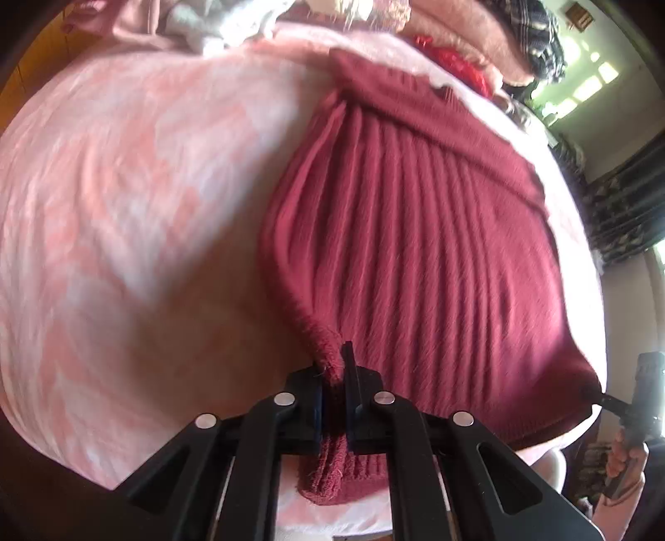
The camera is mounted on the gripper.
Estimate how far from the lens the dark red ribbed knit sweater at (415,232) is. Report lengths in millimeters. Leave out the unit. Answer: 207
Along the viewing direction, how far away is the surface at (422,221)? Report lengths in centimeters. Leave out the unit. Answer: 21.4
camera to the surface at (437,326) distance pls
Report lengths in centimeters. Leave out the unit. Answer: 18.4
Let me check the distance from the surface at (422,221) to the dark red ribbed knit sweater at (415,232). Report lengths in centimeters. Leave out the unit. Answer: 1.7
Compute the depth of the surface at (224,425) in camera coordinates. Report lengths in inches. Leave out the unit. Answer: 2.4
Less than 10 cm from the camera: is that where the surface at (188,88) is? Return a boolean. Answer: false
